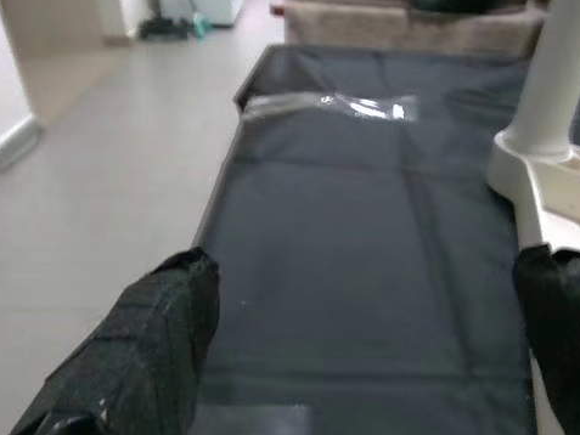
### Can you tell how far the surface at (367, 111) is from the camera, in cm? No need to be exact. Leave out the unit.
46

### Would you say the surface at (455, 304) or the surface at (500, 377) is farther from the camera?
surface at (455, 304)

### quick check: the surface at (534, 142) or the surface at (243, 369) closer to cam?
surface at (243, 369)

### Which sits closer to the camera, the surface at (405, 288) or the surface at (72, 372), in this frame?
surface at (72, 372)

